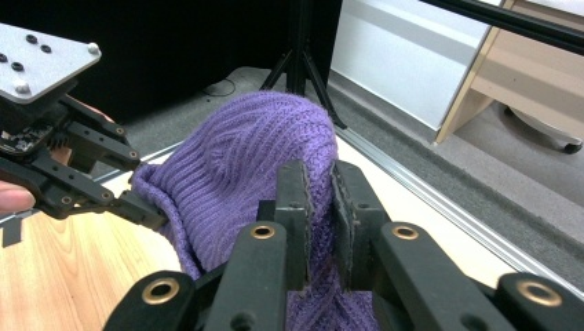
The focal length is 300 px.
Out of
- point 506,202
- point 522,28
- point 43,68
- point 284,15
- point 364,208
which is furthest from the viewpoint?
point 284,15

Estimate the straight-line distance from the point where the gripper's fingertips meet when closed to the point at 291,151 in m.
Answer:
0.020

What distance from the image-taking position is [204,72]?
5.522ft

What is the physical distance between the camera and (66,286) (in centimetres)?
37.5

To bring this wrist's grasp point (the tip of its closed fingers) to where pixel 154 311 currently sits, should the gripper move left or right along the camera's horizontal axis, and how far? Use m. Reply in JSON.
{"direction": "left", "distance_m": 0.032}

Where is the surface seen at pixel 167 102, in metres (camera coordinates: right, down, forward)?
(-0.687, -0.345, 1.652)

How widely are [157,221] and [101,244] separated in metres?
0.268

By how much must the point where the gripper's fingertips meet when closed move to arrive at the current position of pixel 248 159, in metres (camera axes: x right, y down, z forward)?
(-0.031, -0.010, 0.042)

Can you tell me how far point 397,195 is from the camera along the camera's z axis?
49.7 centimetres

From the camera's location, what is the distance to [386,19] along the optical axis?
1387mm

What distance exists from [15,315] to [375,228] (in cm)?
46.8

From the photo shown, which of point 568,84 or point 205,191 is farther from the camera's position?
point 568,84

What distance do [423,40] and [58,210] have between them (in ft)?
4.714

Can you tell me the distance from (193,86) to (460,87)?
1352 mm

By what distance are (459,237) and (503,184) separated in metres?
1.103

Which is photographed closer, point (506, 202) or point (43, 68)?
point (43, 68)

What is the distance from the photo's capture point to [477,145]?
4.860 ft

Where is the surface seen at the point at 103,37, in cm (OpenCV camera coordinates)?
(-78.1, -53.0, 123.7)

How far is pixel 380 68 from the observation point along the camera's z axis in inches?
60.48

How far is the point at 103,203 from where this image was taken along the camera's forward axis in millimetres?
203

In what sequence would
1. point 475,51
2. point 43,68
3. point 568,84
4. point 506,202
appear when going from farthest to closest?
point 506,202
point 475,51
point 568,84
point 43,68

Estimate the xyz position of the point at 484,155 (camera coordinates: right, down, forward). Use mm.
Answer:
(929, -48, 1436)

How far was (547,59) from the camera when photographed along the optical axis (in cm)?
102.1

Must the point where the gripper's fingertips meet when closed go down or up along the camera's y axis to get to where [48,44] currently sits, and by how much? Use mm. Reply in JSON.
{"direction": "up", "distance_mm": 73}

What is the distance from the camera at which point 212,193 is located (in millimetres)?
180

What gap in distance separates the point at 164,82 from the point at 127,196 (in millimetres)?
1520

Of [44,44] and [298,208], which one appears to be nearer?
[298,208]
